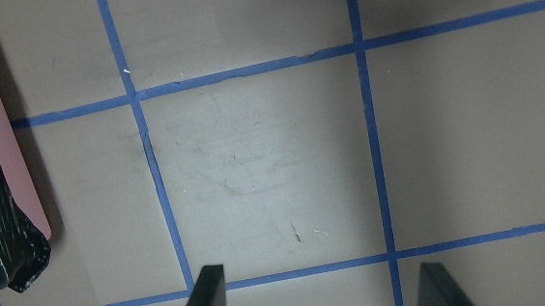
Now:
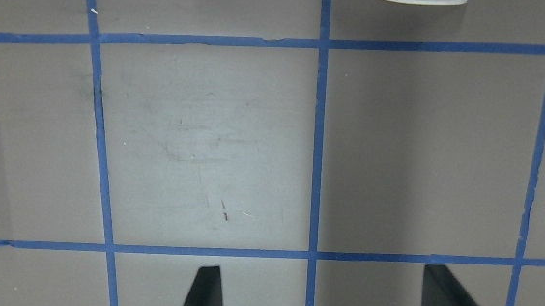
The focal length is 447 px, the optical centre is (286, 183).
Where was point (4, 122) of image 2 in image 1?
[66, 197]
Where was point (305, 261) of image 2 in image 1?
[386, 263]
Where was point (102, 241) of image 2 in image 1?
[184, 288]
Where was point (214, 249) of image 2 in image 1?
[292, 272]
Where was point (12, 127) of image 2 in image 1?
[75, 201]
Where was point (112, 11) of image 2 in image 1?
[144, 66]
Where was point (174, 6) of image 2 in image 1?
[202, 46]
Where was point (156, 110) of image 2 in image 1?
[207, 152]
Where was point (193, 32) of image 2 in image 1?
[227, 67]
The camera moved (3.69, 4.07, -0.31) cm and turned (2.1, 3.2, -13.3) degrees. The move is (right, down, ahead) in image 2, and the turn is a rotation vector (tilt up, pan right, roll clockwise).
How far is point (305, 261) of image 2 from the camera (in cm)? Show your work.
Same point in image 1: (386, 263)
Lens distortion: small
Corrected for the turn = (386, 263) rotated by (-2.1, -3.2, 13.3) degrees = (338, 297)
Shift in y = 297 - 261 = 36 px
Pixels from centre = 297 - 183 = 114 px
Depth = (focal length · move down - pixels from centre · move ahead) / shift = (447 · 4.07 - 114 · (-0.31)) / 36 = (1819.29 - (-35.34)) / 36 = 1854.63 / 36 = 51.5 cm
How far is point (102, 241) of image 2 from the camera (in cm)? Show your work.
Same point in image 1: (184, 288)
Lens distortion: small
Corrected for the turn = (184, 288) rotated by (-2.1, -3.2, 13.3) degrees = (133, 277)
Shift in y = 277 - 241 = 36 px
Pixels from centre = 277 - 183 = 94 px
Depth = (focal length · move down - pixels from centre · move ahead) / shift = (447 · 4.07 - 94 · (-0.31)) / 36 = (1819.29 - (-29.14)) / 36 = 1848.43 / 36 = 51.3 cm
